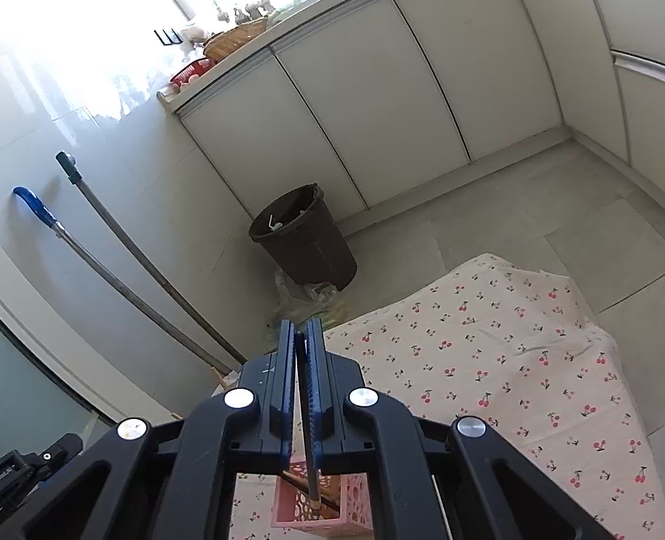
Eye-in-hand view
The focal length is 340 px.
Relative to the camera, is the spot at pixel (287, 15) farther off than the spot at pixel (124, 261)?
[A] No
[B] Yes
B
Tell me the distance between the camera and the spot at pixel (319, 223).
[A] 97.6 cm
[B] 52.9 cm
A
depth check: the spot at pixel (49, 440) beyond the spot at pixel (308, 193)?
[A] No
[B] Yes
A
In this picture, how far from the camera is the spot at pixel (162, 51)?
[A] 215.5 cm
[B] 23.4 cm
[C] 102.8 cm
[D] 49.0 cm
C
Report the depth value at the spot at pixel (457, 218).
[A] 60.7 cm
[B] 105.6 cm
B
